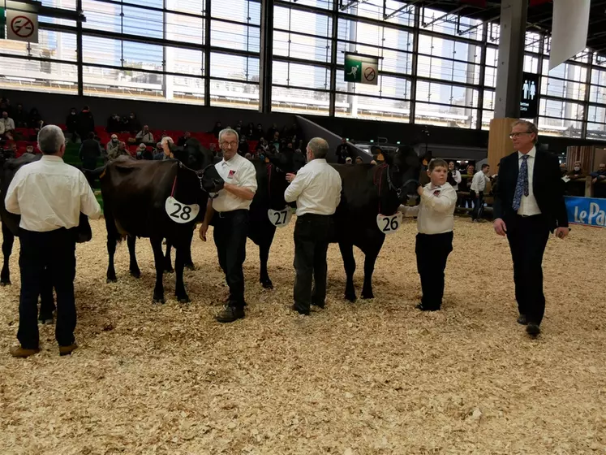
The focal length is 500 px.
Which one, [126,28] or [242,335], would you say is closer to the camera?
[242,335]

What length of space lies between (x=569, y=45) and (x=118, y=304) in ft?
29.4

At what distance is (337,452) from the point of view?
2592 millimetres

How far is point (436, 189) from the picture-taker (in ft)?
15.5

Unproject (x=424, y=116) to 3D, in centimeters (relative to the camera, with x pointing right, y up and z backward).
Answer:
(647, 589, -2666)

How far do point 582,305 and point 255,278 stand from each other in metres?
3.68

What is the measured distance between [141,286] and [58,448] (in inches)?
121

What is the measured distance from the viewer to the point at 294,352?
3.92 metres

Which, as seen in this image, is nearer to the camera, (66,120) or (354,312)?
(354,312)

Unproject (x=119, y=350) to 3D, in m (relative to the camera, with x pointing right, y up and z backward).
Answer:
(-1.40, -0.94, -3.83)

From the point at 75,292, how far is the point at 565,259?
7.27 metres

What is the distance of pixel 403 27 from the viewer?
25.4 metres

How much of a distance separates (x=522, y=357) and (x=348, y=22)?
75.2 feet

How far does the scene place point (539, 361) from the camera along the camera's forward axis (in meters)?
3.83

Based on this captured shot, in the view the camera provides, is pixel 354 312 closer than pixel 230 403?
No

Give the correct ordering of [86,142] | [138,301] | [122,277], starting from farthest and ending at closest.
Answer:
[86,142]
[122,277]
[138,301]

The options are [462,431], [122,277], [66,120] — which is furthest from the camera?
[66,120]

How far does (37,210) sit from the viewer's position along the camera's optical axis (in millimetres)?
3398

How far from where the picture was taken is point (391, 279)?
6.41m

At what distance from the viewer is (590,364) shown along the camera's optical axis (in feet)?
12.5

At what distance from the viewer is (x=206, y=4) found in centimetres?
2067

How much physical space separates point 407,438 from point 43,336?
2968 millimetres

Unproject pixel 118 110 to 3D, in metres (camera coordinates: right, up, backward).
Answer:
(-7.13, 4.52, -19.33)
